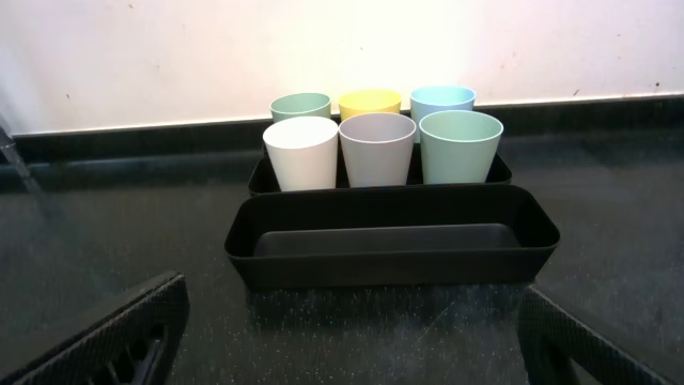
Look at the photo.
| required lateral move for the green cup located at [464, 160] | Right. |
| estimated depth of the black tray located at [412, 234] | 0.331 m. |
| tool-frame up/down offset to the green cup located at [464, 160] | 0.040 m down. |
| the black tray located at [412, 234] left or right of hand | Right. |
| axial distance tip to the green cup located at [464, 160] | 0.230 m. |
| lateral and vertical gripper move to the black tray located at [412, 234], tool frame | 0.060 m right; 0.109 m down. |
